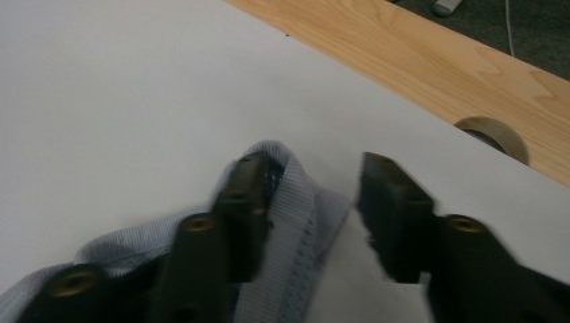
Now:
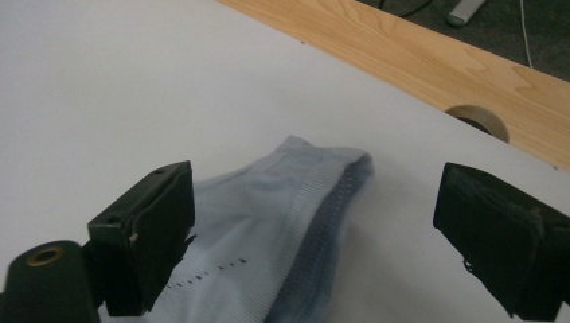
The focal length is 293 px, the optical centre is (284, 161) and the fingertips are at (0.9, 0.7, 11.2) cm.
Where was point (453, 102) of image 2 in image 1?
[464, 113]
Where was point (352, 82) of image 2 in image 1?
[348, 87]
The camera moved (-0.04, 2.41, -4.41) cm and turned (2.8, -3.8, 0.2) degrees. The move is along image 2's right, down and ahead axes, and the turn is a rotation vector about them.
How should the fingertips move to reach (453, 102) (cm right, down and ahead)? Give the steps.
Match in image 1: (464, 113)
Lens distortion: small
Corrected for the turn = (464, 113) rotated by (-2.8, 3.8, -0.2) degrees = (490, 125)
Disparity in x = 490 - 453 = 37 px
Pixels from centre = 490 - 284 = 206 px
Depth = (focal length * move right - pixels from centre * move ahead) / disparity = (293 * (-0.04) - 206 * (-4.41)) / 37 = (-11.72 - (-908.46)) / 37 = 896.74 / 37 = 24.2 cm
Right of the camera ≈ 14.1 cm
Down from the camera ≈ -4.8 cm
From the fingertips = (right, down, depth) - fingertips = (14.1, -4.8, 24.2) - (0.9, 0.7, 11.2) = (13.2, -5.5, 13.0) cm
If I closed now, would that point be between the fingertips? no
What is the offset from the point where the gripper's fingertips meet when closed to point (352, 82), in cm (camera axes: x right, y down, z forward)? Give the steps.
Match in image 1: (348, 87)
Lens distortion: small
Corrected for the turn = (348, 87) rotated by (-2.8, 3.8, -0.2) degrees = (368, 101)
Disparity in y = 101 - 82 = 19 px
Pixels from centre = 101 - 161 = -60 px
Depth = (focal length * move down - pixels from centre * move ahead) / disparity = (293 * 2.41 - (-60) * (-4.41)) / 19 = (706.13 - 264.6) / 19 = 441.53 / 19 = 23.2 cm
Right of the camera = (x - centre x) * depth / focal length = (352 - 284) * 23.2 / 293 = 5.4 cm
Down from the camera = (y - centre y) * depth / focal length = (82 - 161) * 23.2 / 293 = -6.3 cm
From the fingertips = (right, down, depth) - fingertips = (5.4, -6.3, 23.2) - (0.9, 0.7, 11.2) = (4.5, -7.0, 12.0) cm
If I closed now, would that point be between the fingertips? no
